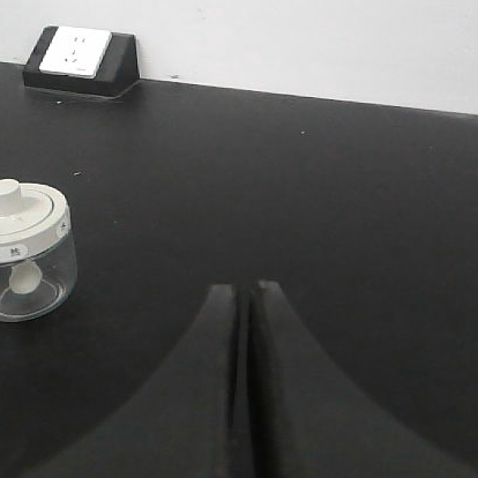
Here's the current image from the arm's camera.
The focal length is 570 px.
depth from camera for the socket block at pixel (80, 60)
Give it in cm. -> 82.7 centimeters.
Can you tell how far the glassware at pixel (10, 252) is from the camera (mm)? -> 383 millimeters.
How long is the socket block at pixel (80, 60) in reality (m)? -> 0.154 meters.
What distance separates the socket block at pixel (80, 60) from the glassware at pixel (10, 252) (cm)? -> 50.5 centimeters.
